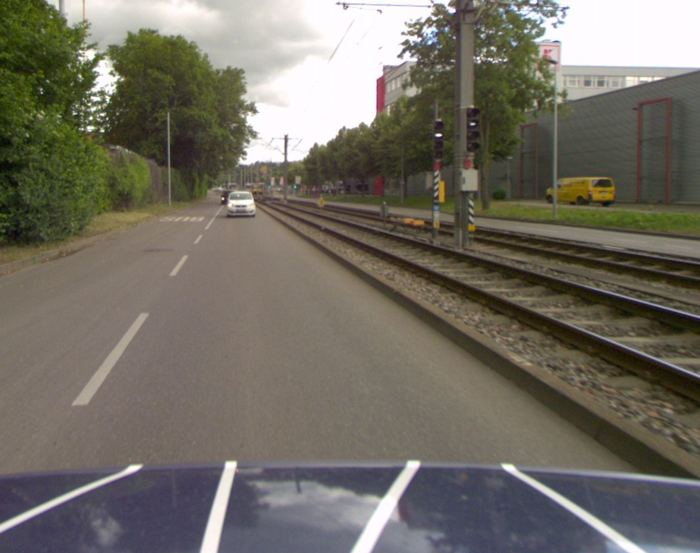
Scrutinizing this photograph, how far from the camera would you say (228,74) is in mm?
56137

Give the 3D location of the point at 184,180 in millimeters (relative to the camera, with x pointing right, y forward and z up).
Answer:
(-18707, 56810, 10539)

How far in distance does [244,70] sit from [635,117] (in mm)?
37927

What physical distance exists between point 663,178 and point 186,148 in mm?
41106

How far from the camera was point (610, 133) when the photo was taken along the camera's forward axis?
48909 millimetres

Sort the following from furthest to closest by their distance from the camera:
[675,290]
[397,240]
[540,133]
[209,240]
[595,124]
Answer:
1. [540,133]
2. [595,124]
3. [209,240]
4. [397,240]
5. [675,290]

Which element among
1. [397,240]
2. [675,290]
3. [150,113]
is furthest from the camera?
[150,113]

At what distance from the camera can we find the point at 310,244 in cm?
1545

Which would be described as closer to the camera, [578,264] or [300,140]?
[578,264]

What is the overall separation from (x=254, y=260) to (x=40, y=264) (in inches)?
193

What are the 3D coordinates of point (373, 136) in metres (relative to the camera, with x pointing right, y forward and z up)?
(2.57, 78.38, 20.32)

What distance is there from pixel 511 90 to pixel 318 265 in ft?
86.7

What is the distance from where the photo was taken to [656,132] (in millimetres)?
44446

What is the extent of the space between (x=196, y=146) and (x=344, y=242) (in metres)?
43.8

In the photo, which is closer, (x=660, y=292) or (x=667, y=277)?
(x=660, y=292)

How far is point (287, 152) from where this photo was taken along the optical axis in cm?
5801

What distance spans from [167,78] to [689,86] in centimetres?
3874

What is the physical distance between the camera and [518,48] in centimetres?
3679

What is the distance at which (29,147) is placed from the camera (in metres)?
12.7

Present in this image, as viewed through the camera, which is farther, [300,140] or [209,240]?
[300,140]

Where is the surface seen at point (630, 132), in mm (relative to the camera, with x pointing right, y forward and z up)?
(21107, 47133, 11727)

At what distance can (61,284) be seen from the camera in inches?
363

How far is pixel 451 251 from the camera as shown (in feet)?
45.6
